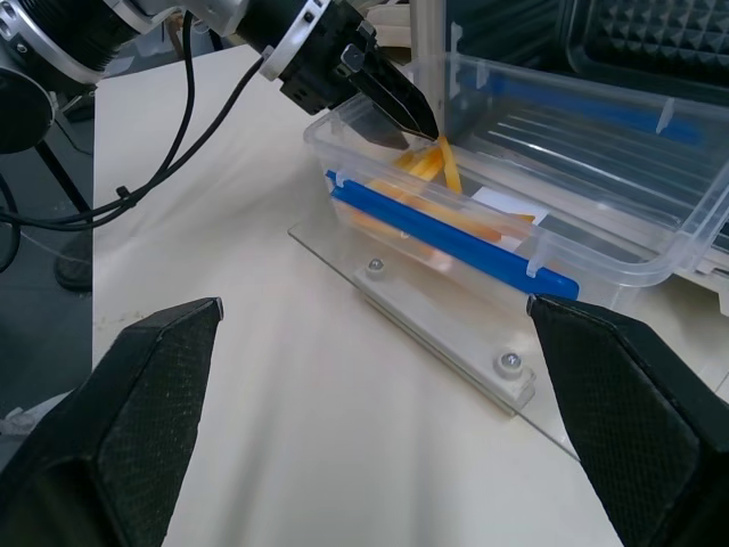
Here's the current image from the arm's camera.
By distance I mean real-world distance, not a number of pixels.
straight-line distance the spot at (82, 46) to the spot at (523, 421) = 13 in
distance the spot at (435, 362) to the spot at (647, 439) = 8 in
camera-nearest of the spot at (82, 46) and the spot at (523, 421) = the spot at (523, 421)
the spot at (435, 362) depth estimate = 10 in
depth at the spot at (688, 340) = 9 in
